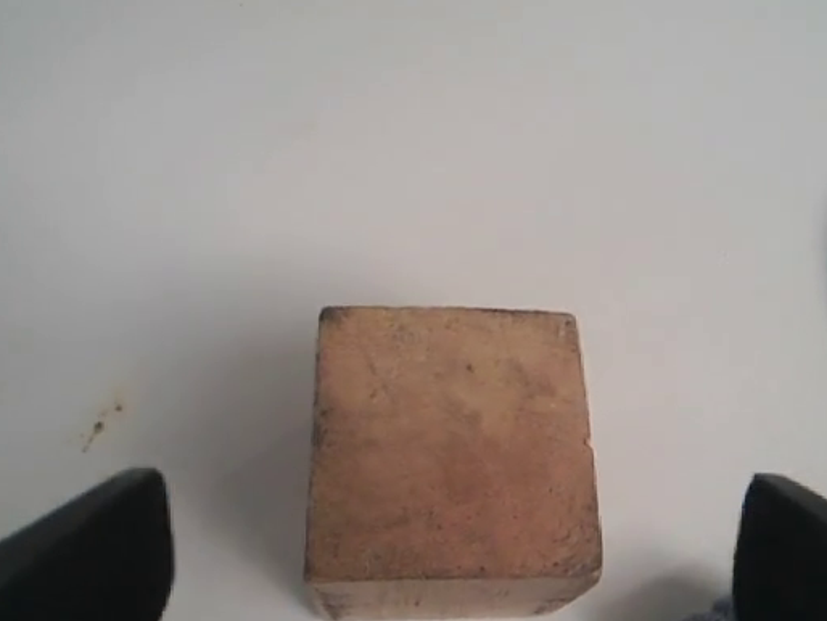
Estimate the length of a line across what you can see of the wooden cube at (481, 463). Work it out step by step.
True size ≈ 7.9 cm
Edges: (311, 463), (596, 463)
Apparent size = 596 − 311 = 285 px
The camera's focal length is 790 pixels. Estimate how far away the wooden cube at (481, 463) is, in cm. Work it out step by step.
Depth = focal length × true size ÷ apparent size = 790 × 7.9 ÷ 285 = 21.9 cm
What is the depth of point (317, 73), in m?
0.37
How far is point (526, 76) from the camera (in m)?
0.38
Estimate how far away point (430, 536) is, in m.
0.21
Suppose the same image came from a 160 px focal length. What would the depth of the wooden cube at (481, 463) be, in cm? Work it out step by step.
Depth = focal length × true size ÷ apparent size = 160 × 7.9 ÷ 285 = 4.4 cm
